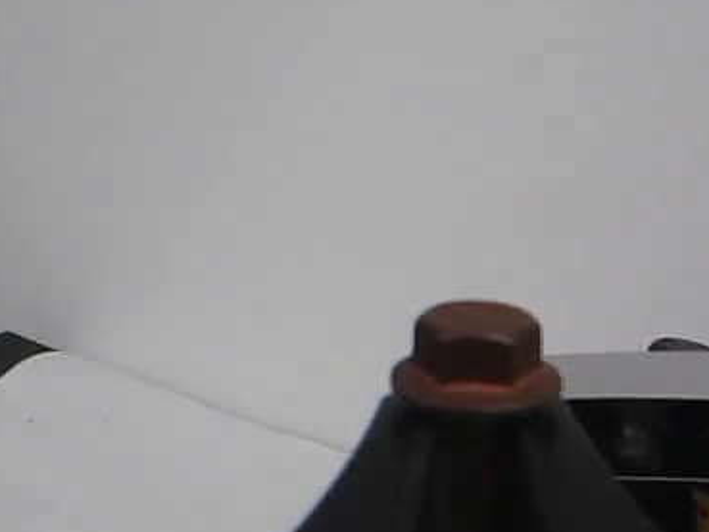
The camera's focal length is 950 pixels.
Prompt: Find the real distance, not the image one, between the plain pale wall at pixel (415, 8) and pixel (575, 164). [m]
Response: 0.156 meters

Prompt: Tell me the distance between pixel (73, 479) and pixel (602, 81). [m]
Response: 0.453 meters

Prompt: How far does the camera sit from the plain pale wall at pixel (415, 8)? [m]
Response: 0.653 meters

Prompt: What distance is pixel (73, 479) from the camera at? [m]
Response: 0.692 meters

Prompt: Would you say pixel (704, 252) sits under 0.86 meters away from the camera? Yes or no?
Response: Yes

Prompt: Pixel (575, 164) — depth? [m]
Response: 0.649 meters

Prompt: nearer the camera? pixel (602, 81) or pixel (25, 85)
Response: Pixel (602, 81)

Prompt: From the viewpoint of this shot, is pixel (360, 16) under 0.9 meters away? Yes or no?
Response: Yes

